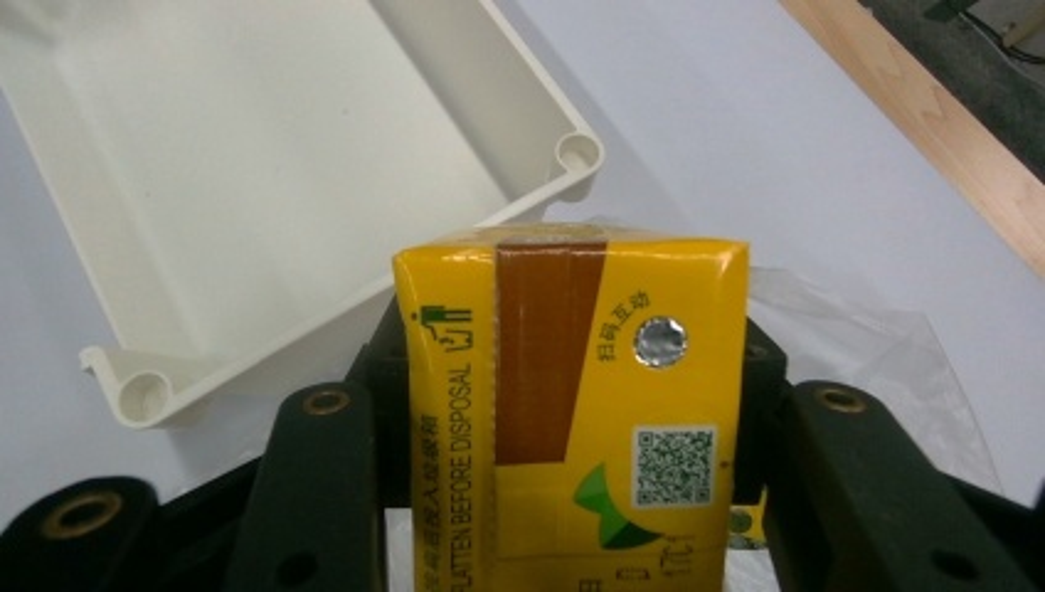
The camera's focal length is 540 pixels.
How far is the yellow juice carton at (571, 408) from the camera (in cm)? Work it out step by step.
True span ≈ 4.4 cm
Opposite edges: (412, 408), (738, 408)
Apparent span = 738 − 412 = 326 px
Depth = focal length × true span ÷ apparent span = 540 × 4.4 ÷ 326 = 7.3 cm
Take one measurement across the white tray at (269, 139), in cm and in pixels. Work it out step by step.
True span ≈ 22.3 cm
Opposite edges: (64, 220), (549, 78)
Apparent span = √((549 − 64)² + (220 − 78)²) = 505 px
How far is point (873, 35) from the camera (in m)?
0.35
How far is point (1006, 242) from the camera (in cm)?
29.0
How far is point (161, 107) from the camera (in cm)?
29.0
